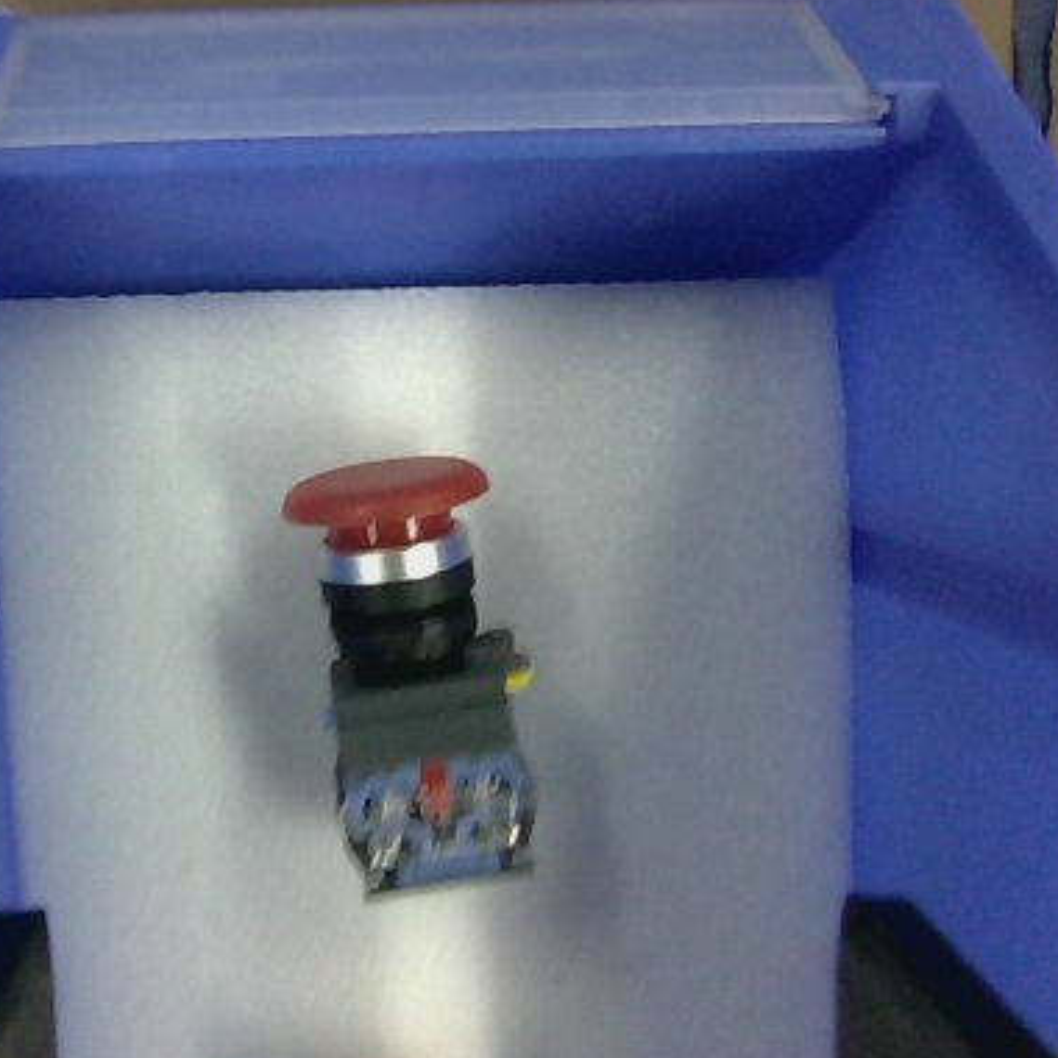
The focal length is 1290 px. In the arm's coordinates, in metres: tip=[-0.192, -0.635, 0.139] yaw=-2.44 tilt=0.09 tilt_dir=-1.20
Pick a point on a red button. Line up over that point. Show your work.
Red button: pixel (388, 502)
Going straight down, the gripper lands at: (396, 774)
Error right in the image ≈ -0.001 m
Error up in the image ≈ 0.050 m
Image right, in the arm's axes = (cos(yaw), sin(yaw)) = (cos(-2.44), sin(-2.44)) = (-0.764, -0.645)
Image up, in the arm's axes = (-sin(yaw), cos(yaw)) = (0.645, -0.764)
Move = error right × image right + error up × image up = -0.001 × (-0.764, -0.645) + 0.050 × (0.645, -0.764) = (0.033, -0.038) m
Goal = tip + move = (-0.192, -0.635) + (0.033, -0.038) = (-0.159, -0.673) m
Length of the move = √(0.033² + (-0.038)²) = 0.050 m
Lined up before the move (within 0.02 m)? 0.050 ≥ 0.02, so no
